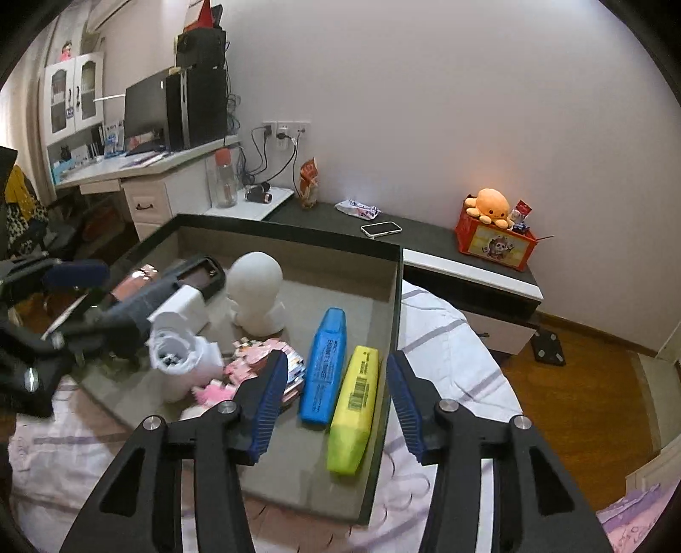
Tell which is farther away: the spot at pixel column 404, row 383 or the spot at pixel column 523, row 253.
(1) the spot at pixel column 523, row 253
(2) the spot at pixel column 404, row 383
(1) the spot at pixel column 523, row 253
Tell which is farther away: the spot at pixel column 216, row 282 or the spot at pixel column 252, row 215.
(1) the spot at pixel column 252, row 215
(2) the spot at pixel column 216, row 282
(1) the spot at pixel column 252, row 215
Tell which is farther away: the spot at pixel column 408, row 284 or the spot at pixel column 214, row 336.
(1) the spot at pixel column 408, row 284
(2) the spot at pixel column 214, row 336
(1) the spot at pixel column 408, row 284
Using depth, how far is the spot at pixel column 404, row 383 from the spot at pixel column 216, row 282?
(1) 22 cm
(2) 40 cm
(1) 22 cm
